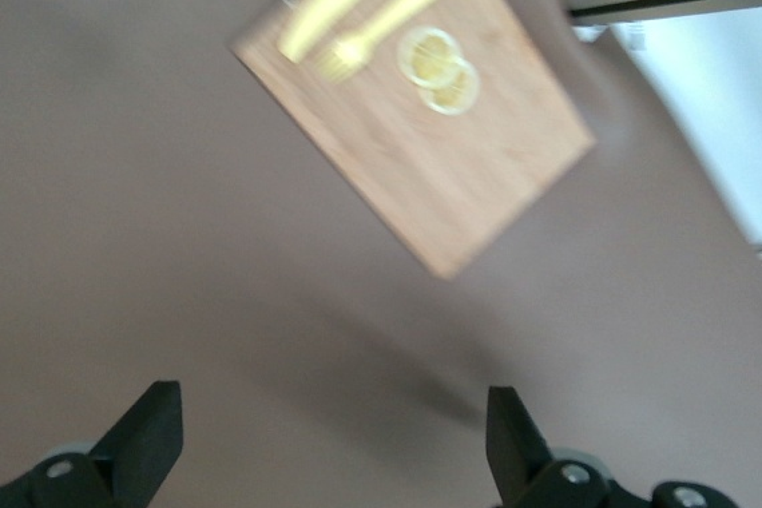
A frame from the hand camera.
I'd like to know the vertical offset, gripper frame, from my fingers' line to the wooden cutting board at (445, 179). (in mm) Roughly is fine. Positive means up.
68
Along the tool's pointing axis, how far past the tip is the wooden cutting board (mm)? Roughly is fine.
409
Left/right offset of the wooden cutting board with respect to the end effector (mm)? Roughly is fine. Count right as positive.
94
